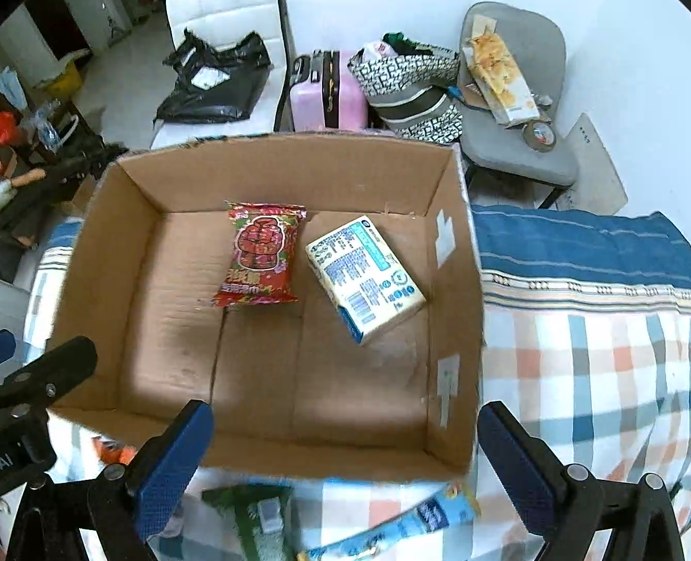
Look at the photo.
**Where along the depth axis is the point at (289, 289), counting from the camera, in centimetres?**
27.8 centimetres

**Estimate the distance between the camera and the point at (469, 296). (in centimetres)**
19.7 centimetres

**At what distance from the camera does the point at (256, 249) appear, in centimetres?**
28.5 centimetres

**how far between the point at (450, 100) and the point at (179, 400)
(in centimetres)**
97.5 centimetres

